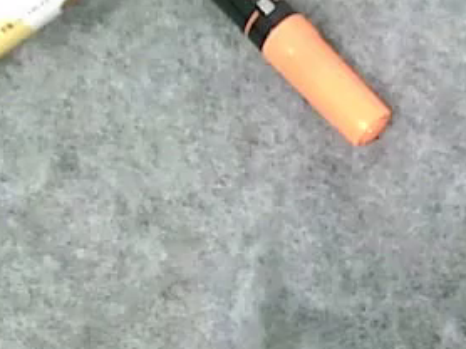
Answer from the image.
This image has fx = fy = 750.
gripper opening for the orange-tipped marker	1.0 cm
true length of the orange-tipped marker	2.8 cm
